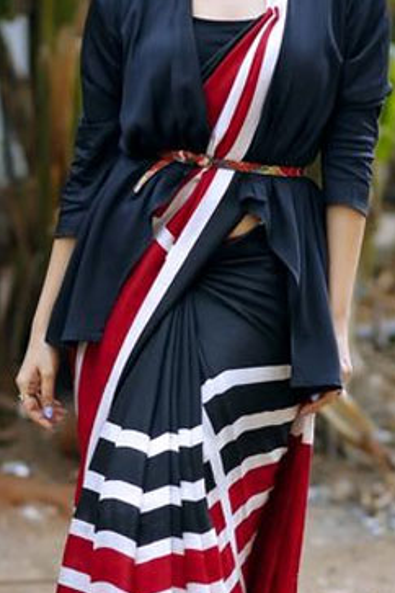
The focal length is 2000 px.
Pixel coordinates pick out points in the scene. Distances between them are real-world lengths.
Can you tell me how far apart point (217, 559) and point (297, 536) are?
25cm

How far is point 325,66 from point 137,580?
0.87 meters

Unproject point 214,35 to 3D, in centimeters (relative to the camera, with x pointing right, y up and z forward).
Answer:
(3, 42, 324)

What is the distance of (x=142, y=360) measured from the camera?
3.23 meters

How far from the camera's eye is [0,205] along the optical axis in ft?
22.4

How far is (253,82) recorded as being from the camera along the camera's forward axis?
3.22 meters

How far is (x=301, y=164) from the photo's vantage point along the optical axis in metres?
3.33

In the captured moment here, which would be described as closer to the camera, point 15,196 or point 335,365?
point 335,365

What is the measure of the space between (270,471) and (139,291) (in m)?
0.38

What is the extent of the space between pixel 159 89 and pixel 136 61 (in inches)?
3.0

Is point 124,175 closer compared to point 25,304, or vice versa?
point 124,175

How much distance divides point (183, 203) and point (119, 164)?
0.16m

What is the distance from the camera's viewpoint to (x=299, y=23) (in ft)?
10.6

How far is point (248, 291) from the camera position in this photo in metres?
3.28

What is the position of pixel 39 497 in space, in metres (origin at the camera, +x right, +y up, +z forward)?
(-0.47, -0.60, 6.02)

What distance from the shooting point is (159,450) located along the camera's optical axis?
3.16m

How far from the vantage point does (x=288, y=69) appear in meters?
3.21

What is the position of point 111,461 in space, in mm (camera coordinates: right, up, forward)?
(-137, -263, 3197)

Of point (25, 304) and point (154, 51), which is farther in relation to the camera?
point (25, 304)

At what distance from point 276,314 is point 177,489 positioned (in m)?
0.35

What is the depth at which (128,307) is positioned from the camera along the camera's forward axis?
3.27 meters
